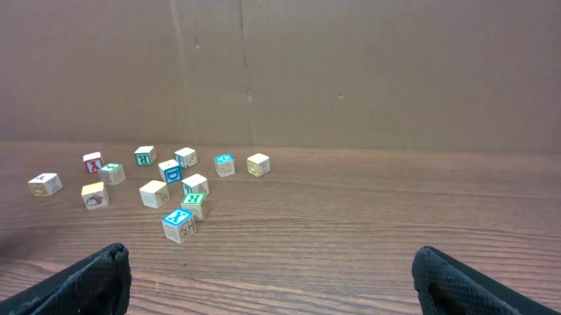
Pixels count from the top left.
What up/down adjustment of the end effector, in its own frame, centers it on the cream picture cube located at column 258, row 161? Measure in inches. In the gripper's frame, the vertical correction needed to align with the cream picture cube located at column 258, row 161 is 5.9in down.
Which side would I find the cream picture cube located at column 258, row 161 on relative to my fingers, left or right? To bring the tool in line with the cream picture cube located at column 258, row 161, nudge it left.
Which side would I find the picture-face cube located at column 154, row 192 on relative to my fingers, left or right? To bring the tool in line with the picture-face cube located at column 154, row 192, nudge it left.
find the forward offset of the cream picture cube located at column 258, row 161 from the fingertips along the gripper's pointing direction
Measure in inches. The fingertips would draw even with the cream picture cube located at column 258, row 161 after a forward move of 15.4in.
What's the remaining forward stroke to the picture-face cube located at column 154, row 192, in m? Looking down the gripper's axis, the fingertips are behind the picture-face cube located at column 154, row 192 by 0.298m.
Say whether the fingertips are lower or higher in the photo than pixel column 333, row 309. The fingertips are higher in the photo.
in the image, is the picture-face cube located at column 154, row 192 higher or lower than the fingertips The picture-face cube located at column 154, row 192 is higher in the image.
